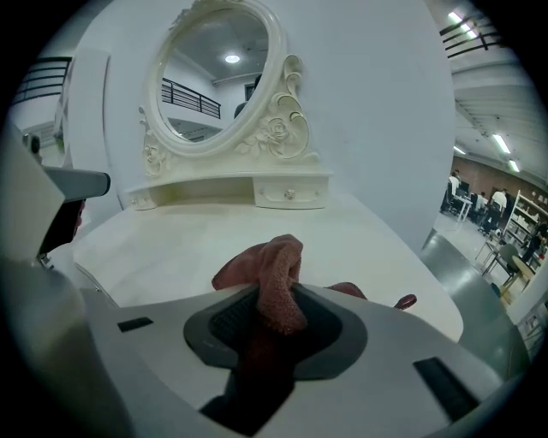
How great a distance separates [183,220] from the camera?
0.29 metres

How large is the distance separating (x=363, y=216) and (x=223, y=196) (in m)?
0.42

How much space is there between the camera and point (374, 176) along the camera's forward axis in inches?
14.63

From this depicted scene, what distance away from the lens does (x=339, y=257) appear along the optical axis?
0.17 m

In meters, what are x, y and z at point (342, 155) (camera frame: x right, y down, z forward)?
(0.208, -0.204, 0.359)

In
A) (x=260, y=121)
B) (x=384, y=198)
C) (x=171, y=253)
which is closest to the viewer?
(x=171, y=253)

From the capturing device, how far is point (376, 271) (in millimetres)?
133

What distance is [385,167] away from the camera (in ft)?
1.15

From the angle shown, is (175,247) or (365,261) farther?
(175,247)

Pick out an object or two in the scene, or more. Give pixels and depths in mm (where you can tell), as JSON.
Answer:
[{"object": "cloth", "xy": [278, 274]}, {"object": "small drawer shelf", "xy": [287, 192], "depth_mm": 283}, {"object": "oval mirror", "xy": [222, 77]}]

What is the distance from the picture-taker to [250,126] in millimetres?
316

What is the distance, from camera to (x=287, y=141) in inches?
12.92

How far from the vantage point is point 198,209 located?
34.3cm

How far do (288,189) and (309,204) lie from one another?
0.06 meters

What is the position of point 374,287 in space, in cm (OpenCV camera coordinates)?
(11.1, 7.5, 11.6)

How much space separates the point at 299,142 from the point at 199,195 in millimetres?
384

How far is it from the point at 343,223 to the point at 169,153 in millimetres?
608

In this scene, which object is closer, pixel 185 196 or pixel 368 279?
pixel 368 279
